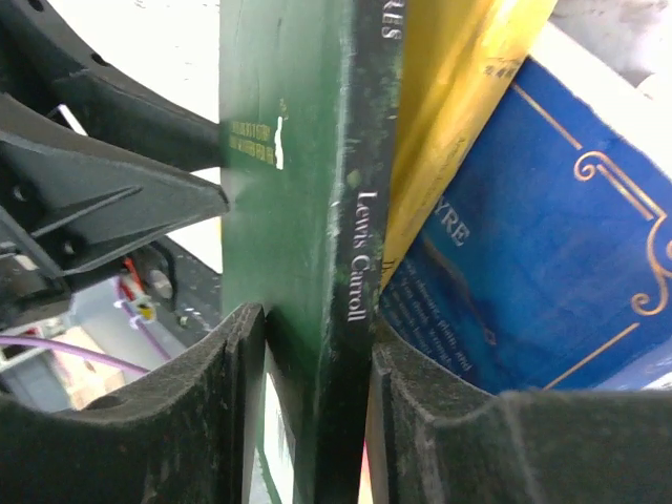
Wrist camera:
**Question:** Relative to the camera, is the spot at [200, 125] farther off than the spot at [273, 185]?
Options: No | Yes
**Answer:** Yes

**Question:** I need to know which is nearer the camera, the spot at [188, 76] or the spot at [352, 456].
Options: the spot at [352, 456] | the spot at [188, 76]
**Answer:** the spot at [352, 456]

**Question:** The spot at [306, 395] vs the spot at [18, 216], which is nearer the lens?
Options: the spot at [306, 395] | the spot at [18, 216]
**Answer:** the spot at [306, 395]

